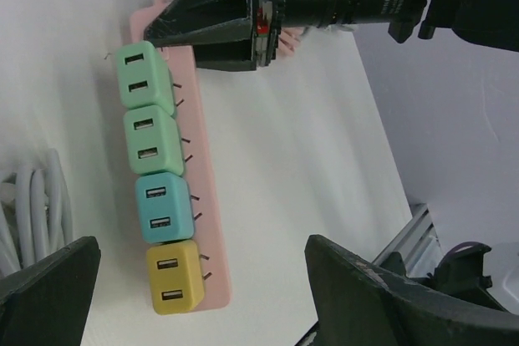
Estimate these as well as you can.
Input: Please indicate whether the robot's gripper is to the left or right of the yellow plug in the image.
Output: Right
Input: In terms of horizontal position, does the gripper sit left of the pink power strip? Answer yes or no.
Output: No
Input: do the fingertips undershoot the pink power strip when the gripper goes 28 cm forward? Answer yes or no.
Output: No
Input: To put the yellow plug at the pink power strip, which way in the frame must it move? Answer with up or down.
Output: Up
